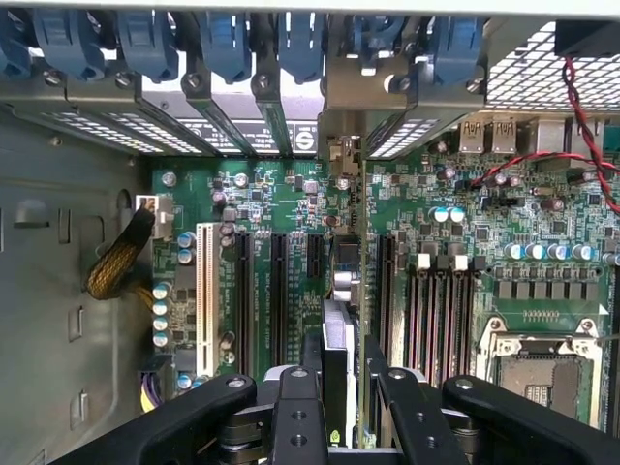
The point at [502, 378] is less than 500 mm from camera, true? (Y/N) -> Y
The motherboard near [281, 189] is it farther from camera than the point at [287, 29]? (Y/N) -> Y
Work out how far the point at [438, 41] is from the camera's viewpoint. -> 97 mm
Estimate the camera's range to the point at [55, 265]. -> 150 mm
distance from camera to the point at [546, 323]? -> 225 mm
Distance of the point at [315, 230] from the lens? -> 222 mm
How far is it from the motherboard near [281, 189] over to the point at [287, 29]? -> 128 mm
